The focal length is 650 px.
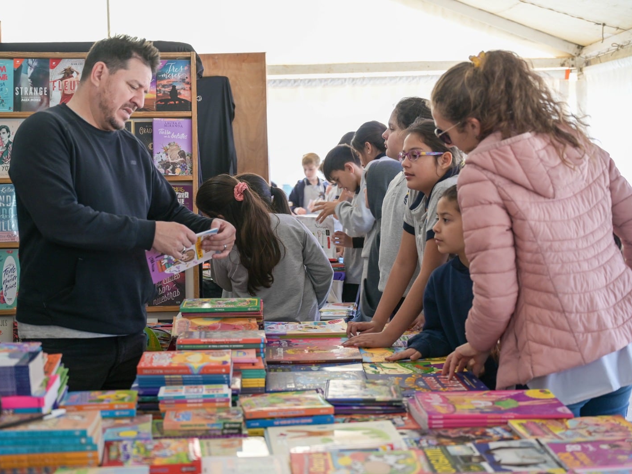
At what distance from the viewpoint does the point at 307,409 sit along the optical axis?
4.61 ft

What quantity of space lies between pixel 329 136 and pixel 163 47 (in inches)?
177

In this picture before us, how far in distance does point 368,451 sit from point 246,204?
135cm

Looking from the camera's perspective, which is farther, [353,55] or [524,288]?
[353,55]

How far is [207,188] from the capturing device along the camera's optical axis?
2.47 metres

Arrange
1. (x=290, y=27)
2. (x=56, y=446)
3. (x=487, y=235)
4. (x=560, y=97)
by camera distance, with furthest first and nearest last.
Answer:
1. (x=290, y=27)
2. (x=560, y=97)
3. (x=487, y=235)
4. (x=56, y=446)

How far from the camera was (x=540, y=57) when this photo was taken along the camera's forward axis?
7.72 metres

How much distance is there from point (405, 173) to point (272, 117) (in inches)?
237

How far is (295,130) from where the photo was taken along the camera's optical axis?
26.6 feet

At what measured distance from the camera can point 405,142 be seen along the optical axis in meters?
2.17

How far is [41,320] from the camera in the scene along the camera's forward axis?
1.75 metres

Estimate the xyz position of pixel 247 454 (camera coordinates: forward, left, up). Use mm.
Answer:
(1268, 134, -427)

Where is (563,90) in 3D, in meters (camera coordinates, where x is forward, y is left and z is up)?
(7.72, -2.94, 1.74)

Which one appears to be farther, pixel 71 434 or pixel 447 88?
pixel 447 88

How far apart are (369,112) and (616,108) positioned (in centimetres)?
276

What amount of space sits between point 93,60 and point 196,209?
1.89 m

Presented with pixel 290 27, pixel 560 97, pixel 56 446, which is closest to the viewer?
pixel 56 446

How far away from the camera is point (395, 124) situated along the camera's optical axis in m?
2.71

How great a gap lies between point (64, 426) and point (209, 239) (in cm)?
92

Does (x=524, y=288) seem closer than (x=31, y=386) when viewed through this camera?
No

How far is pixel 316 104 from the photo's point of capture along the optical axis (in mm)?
7884

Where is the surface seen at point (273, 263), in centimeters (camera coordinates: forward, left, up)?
(250, 17, -10)

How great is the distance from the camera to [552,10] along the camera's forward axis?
6.71 m
